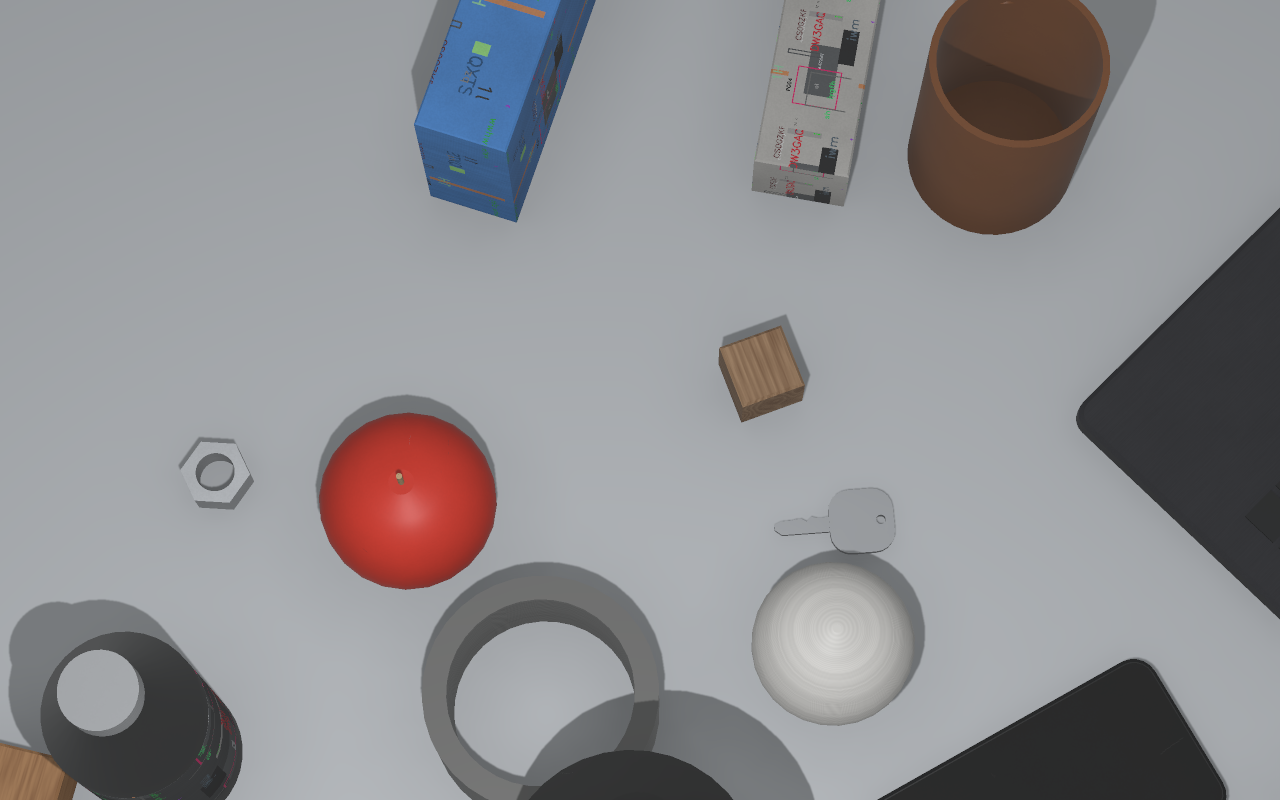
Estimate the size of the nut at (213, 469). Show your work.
True span ≈ 3.2 cm
Edges: (200, 442), (233, 508)
Span in pixels = √((233 - 200)² + (508 - 442)²) = 74 px
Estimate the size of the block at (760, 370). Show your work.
True span ≈ 3.3 cm
Edges: (748, 337), (774, 410)
Span in pixels = √((774 - 748)² + (410 - 337)²) = 77 px
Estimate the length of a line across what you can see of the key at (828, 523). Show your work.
True span ≈ 5.1 cm
Edges: (774, 528), (893, 519)
Span in pixels = √((893 - 774)² + (528 - 519)²) = 119 px
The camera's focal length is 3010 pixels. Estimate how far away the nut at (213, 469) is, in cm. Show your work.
Depth = focal length × true span / span in pixels = 3010 × 3.2 / 74 = 130.2 cm
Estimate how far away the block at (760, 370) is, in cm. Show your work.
Depth = focal length × true span / span in pixels = 3010 × 3.3 / 77 = 129.0 cm
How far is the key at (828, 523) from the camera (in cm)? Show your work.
Depth = focal length × true span / span in pixels = 3010 × 5.1 / 119 = 129.0 cm
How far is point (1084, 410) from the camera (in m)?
1.276
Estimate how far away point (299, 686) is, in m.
1.261
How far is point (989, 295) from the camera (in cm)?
130.2
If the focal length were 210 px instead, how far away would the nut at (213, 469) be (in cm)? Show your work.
Depth = focal length × true span / span in pixels = 210 × 3.2 / 74 = 9.1 cm
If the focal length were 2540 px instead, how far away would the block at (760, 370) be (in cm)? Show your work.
Depth = focal length × true span / span in pixels = 2540 × 3.3 / 77 = 108.9 cm
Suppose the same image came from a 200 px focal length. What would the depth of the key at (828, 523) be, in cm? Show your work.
Depth = focal length × true span / span in pixels = 200 × 5.1 / 119 = 8.6 cm
